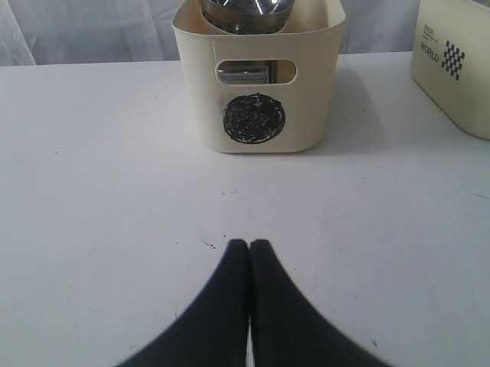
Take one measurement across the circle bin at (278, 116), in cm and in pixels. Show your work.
True size ≈ 15.7 cm
Edges: (184, 76), (334, 76)
Size in the image = 334 − 184 = 150 px
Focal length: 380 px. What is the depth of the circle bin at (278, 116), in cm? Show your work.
Distance from the camera = focal length × true size ÷ size in the image = 380 × 15.7 ÷ 150 = 39.8 cm
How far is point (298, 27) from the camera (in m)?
0.57
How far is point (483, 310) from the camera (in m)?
0.27
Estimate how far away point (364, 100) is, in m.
0.54
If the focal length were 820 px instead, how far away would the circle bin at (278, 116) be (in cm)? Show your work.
Distance from the camera = focal length × true size ÷ size in the image = 820 × 15.7 ÷ 150 = 85.8 cm
